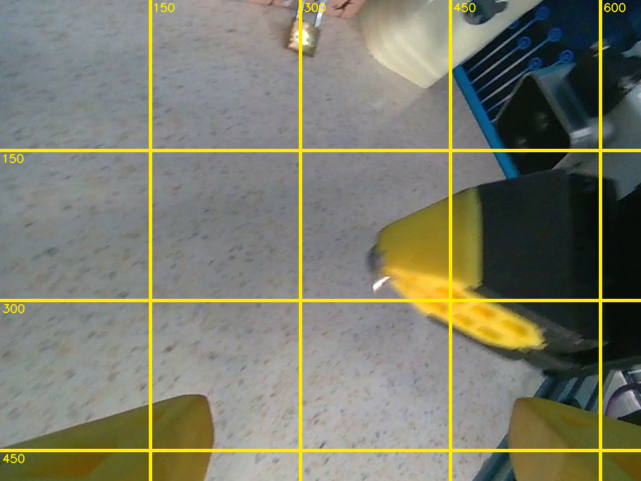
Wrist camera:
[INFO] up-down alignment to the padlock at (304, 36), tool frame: 3.1 inches up
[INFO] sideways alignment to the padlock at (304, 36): 2.1 inches to the left
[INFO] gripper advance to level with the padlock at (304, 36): 14.8 inches
